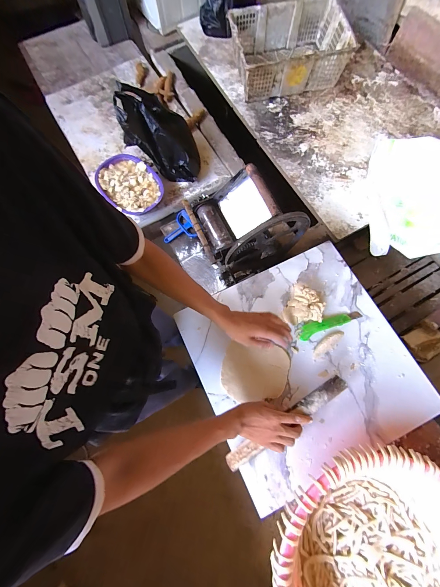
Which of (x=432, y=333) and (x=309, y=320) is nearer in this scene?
(x=309, y=320)

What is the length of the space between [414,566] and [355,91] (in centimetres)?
166.9

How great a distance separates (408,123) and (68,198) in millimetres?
1465

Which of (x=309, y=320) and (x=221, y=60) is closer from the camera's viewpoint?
(x=309, y=320)

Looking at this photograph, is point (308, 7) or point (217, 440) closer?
point (217, 440)

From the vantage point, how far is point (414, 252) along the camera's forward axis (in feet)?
2.916

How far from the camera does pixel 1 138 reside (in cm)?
21.4

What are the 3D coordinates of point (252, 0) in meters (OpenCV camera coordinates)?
(0.140, -1.267, 1.072)

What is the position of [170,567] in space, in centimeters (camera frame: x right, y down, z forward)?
(-25.8, 143.3, 127.8)

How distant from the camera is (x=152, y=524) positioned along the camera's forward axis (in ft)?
4.651

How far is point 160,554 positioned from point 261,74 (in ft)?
7.895

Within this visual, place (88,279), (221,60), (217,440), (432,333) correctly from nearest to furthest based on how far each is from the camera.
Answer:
(88,279)
(217,440)
(432,333)
(221,60)

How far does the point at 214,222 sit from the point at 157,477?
1.989 feet

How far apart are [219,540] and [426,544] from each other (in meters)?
1.208

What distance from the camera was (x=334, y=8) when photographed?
111.5 cm

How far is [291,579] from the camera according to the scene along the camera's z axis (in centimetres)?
41.7

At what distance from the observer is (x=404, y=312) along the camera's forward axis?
3.415 ft

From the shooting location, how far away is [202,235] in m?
0.734

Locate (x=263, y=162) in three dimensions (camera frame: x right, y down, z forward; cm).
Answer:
(19.2, -57.7, 109.1)

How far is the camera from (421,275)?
42.67 inches

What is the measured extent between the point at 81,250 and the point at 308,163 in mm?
1063

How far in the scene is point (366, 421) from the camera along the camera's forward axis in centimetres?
57.1

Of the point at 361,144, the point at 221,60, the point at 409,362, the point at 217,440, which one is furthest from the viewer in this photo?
the point at 221,60
